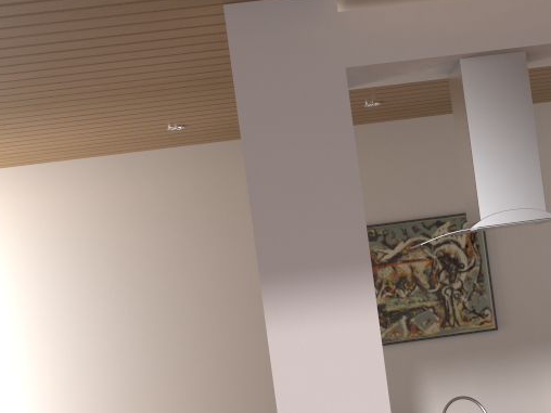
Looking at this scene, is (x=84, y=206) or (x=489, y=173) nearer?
(x=489, y=173)

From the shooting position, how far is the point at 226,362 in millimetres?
6292

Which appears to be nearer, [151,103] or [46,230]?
[151,103]

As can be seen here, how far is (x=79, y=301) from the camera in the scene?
6336mm

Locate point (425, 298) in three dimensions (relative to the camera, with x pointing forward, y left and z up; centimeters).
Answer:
(629, -99, -61)

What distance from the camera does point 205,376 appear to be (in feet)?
20.6

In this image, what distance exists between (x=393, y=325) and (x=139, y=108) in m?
2.29

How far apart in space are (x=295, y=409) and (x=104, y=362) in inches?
125

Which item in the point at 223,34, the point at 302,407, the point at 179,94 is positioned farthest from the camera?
the point at 179,94

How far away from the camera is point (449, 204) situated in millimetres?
6364

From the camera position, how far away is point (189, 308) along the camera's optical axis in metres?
6.32

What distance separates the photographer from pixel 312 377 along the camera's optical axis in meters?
3.37

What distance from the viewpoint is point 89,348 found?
631cm

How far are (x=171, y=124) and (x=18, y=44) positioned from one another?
1.94m

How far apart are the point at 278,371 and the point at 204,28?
1.34m

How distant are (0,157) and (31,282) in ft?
2.80

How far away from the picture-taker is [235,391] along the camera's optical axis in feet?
20.6

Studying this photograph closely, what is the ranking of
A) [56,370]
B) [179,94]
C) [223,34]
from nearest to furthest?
[223,34], [179,94], [56,370]

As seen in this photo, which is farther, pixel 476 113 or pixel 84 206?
pixel 84 206

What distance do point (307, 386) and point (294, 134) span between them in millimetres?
893

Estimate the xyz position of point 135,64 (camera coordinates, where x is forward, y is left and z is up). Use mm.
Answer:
(4176, 586, 593)

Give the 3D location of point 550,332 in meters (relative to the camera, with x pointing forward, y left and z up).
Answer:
(6.28, -1.84, -0.84)

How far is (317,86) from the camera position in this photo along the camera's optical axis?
3.46 metres
